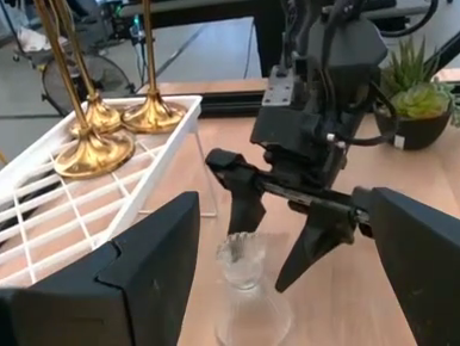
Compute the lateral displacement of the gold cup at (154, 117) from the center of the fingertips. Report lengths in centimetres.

9.5 cm left, roughly.

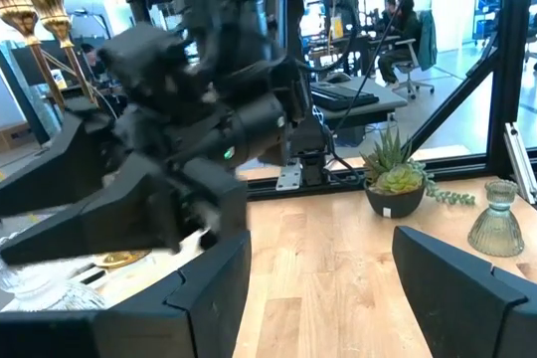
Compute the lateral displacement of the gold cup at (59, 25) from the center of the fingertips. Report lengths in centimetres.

22.8 cm left, roughly.

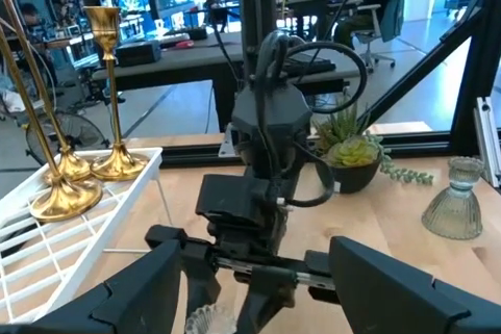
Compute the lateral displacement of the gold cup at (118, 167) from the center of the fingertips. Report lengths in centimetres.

11.9 cm left, roughly.

